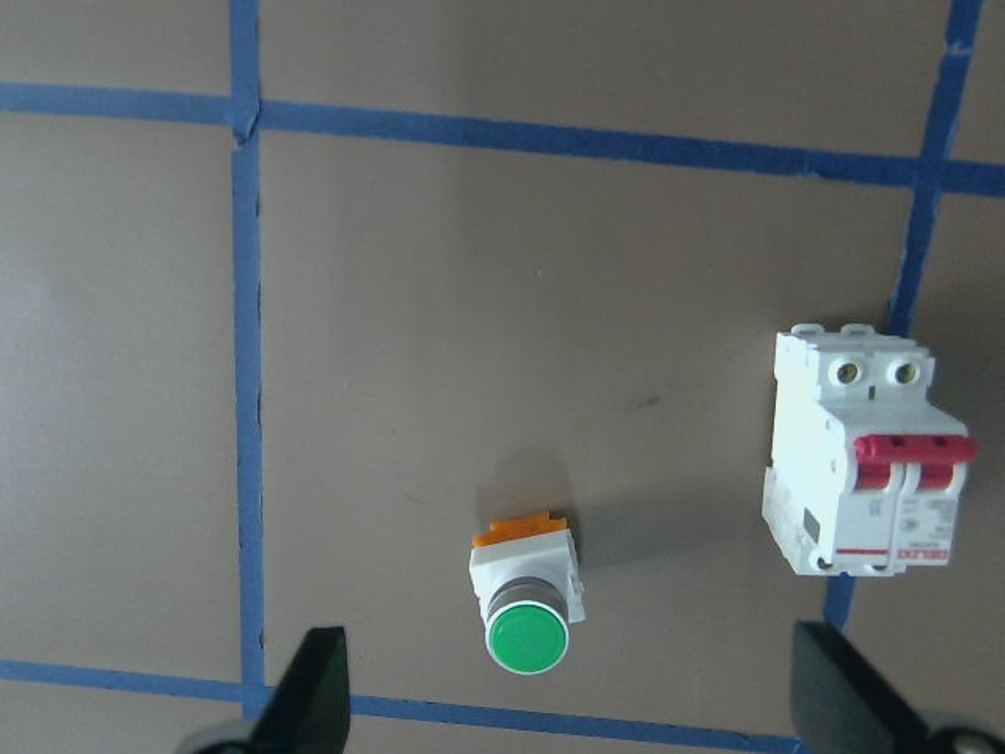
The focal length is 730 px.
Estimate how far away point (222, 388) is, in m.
0.28
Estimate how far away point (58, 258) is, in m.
0.27
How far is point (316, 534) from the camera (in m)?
0.29
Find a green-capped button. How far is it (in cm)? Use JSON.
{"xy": [528, 636], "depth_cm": 23.0}
